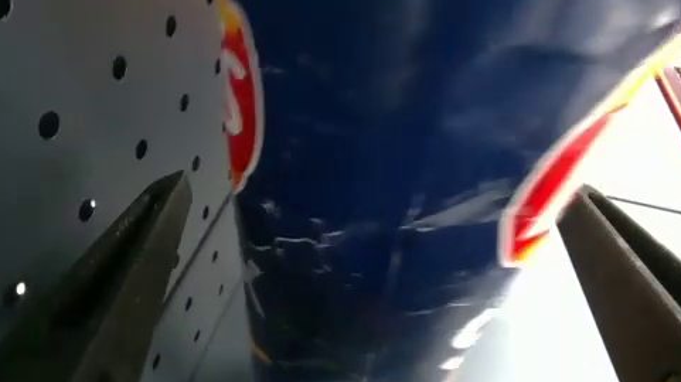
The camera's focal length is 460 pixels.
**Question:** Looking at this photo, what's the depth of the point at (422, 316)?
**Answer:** The depth is 3.0 inches.

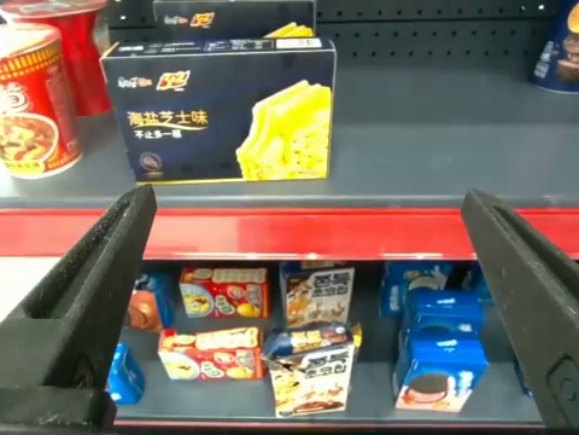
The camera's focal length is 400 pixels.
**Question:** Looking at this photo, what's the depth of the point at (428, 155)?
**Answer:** The depth is 13.8 inches.

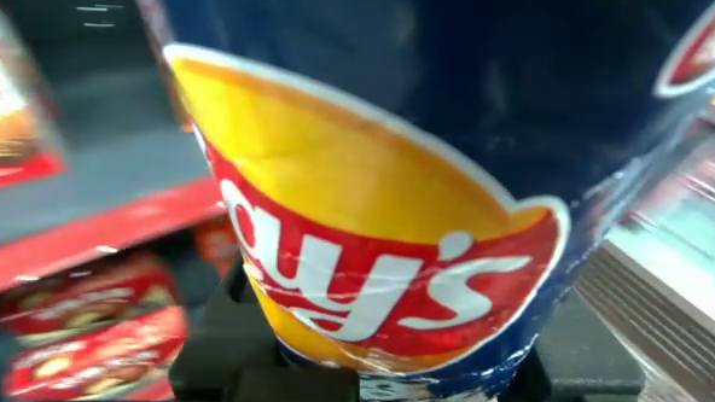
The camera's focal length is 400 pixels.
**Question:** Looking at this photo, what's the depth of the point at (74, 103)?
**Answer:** The depth is 18.8 inches.

